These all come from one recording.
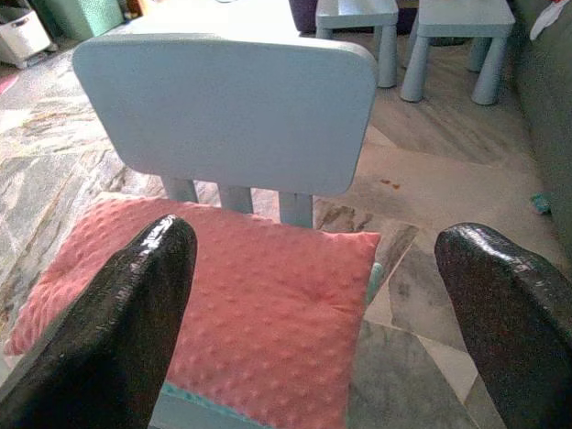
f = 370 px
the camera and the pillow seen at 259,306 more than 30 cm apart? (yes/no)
Yes
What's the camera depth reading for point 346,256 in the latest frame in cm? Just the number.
43.2
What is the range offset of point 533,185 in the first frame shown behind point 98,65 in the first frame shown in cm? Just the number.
61.9
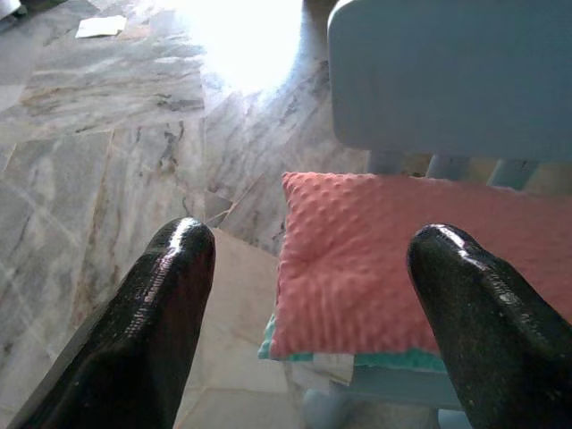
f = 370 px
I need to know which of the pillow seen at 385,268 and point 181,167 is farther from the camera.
point 181,167
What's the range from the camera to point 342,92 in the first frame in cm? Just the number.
37.9
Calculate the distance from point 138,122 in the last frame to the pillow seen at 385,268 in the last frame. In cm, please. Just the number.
112.2
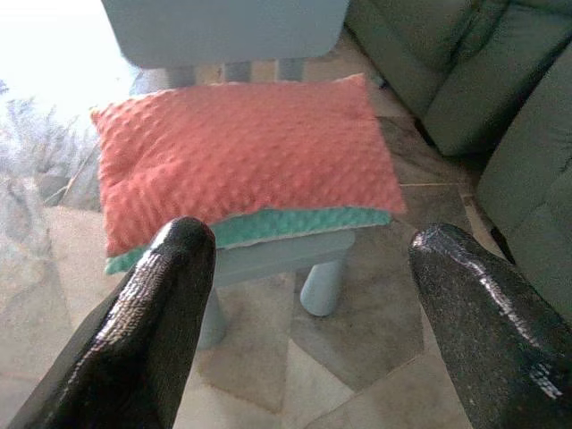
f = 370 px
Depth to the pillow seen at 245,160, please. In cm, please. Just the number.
45.8
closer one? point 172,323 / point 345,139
point 172,323
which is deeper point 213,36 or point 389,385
point 389,385
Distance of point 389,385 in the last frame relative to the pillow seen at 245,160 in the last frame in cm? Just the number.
58.9
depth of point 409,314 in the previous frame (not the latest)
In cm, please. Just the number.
37.4
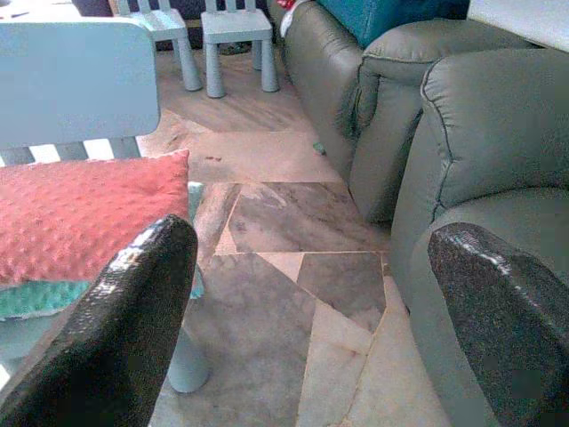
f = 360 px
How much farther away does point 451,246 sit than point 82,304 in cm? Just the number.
2.9
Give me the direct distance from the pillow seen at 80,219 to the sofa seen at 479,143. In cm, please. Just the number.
58.6
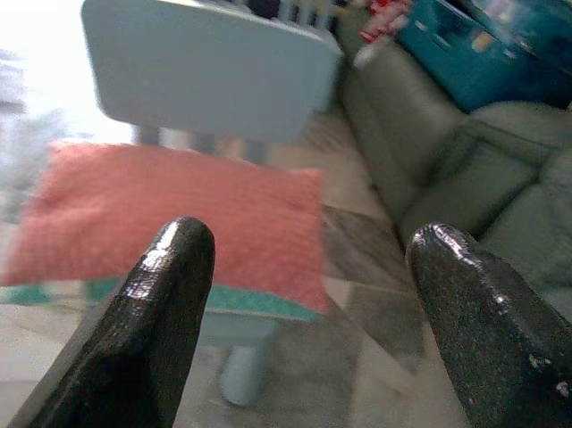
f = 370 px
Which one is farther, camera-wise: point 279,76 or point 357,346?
point 357,346
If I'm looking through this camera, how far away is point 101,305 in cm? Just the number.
6.4
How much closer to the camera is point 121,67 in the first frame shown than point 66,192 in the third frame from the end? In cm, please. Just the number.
51.0
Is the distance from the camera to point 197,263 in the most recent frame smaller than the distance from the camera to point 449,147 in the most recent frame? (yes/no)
Yes
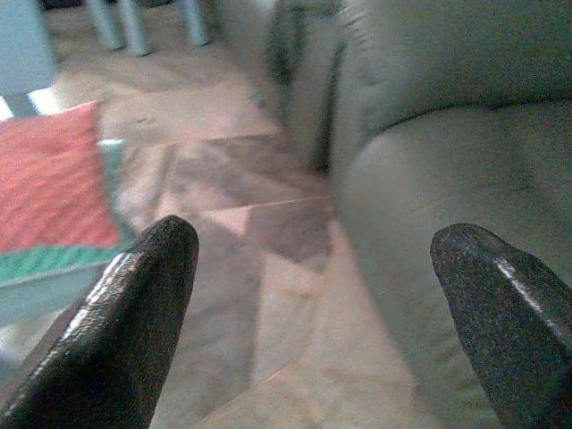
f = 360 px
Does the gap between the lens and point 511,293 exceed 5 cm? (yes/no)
Yes
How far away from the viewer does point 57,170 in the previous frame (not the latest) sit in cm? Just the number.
51.1
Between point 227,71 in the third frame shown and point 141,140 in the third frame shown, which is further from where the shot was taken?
point 227,71 in the third frame shown
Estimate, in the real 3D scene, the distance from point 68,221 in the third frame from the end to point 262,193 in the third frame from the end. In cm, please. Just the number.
75.9
